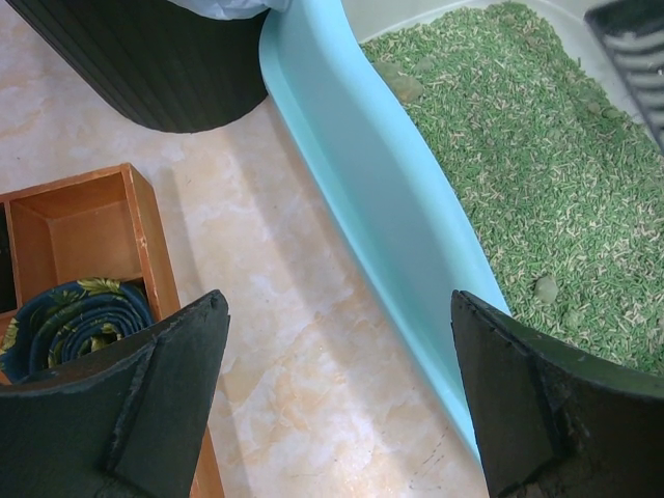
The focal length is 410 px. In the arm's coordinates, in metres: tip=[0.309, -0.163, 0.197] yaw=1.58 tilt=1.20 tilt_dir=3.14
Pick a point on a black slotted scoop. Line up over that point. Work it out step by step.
Black slotted scoop: at (628, 26)
Where the gripper would land: (335, 347)
Gap right in the image ≈ 0.144 m
Gap up in the image ≈ 0.141 m
Image right, in the arm's axes = (cos(yaw), sin(yaw)) = (cos(1.58), sin(1.58)) = (-0.009, 1.000)
Image up, in the arm's axes = (-sin(yaw), cos(yaw)) = (-1.000, -0.009)
Move = gap right × image right + gap up × image up = 0.144 × (-0.009, 1.000) + 0.141 × (-1.000, -0.009) = (-0.142, 0.143) m
Goal = tip + move = (0.309, -0.163) + (-0.142, 0.143) = (0.167, -0.020) m
Distance to move = √((-0.142)² + 0.143²) = 0.202 m
Lined up already (within 0.02 m)? 0.202 ≥ 0.02, so no
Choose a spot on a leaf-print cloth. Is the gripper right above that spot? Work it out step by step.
Leaf-print cloth: at (75, 319)
Where the gripper would land: (335, 347)
Gap right in the image ≈ -0.177 m
Gap up in the image ≈ 0.012 m
Image right, in the arm's axes = (cos(yaw), sin(yaw)) = (cos(1.58), sin(1.58)) = (-0.009, 1.000)
Image up, in the arm's axes = (-sin(yaw), cos(yaw)) = (-1.000, -0.009)
Move = gap right × image right + gap up × image up = -0.177 × (-0.009, 1.000) + 0.012 × (-1.000, -0.009) = (-0.010, -0.177) m
Goal = tip + move = (0.309, -0.163) + (-0.010, -0.177) = (0.299, -0.340) m
Distance to move = √((-0.010)² + (-0.177)²) = 0.177 m
Lined up (within 0.02 m)? 0.177 ≥ 0.02, so no
